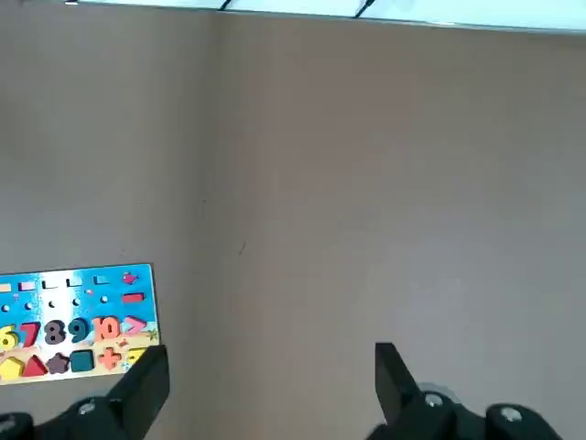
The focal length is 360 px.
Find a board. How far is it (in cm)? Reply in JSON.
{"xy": [78, 323], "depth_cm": 57.0}
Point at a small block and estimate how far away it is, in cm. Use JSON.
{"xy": [82, 357], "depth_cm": 57.5}
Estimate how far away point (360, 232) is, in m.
0.593
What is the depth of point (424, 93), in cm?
58.8
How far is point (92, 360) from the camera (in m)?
0.576
